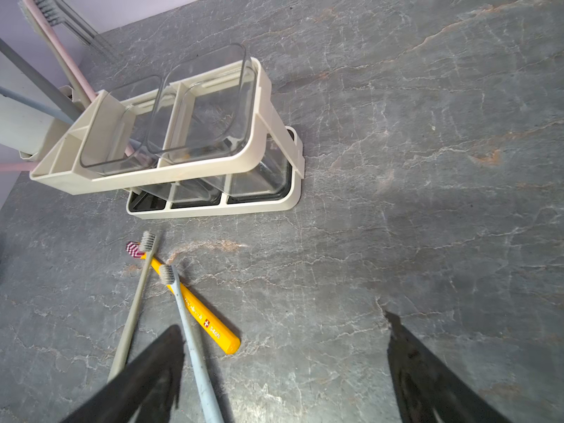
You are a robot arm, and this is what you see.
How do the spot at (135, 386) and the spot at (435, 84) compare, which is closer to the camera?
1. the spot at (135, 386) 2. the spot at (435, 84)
1
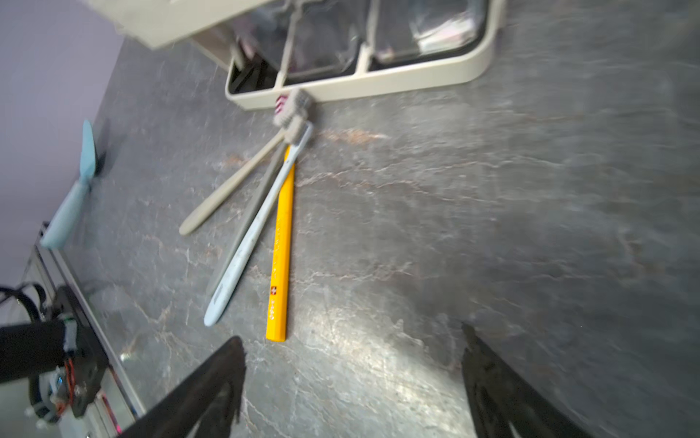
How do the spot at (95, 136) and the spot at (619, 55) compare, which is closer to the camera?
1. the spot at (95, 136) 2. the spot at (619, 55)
2
